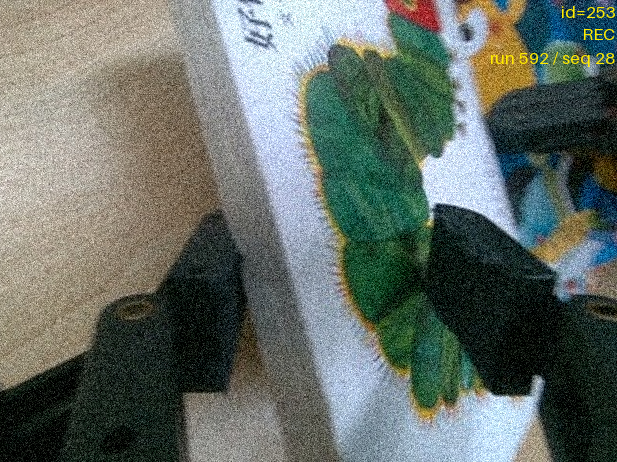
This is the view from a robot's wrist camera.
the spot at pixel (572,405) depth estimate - 7 cm.
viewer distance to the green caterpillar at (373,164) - 12 cm.
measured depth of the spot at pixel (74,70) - 14 cm.
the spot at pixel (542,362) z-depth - 8 cm.
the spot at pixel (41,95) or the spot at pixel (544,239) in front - The spot at pixel (41,95).
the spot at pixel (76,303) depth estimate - 13 cm.
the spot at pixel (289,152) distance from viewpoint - 10 cm.
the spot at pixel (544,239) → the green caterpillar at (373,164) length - 12 cm.
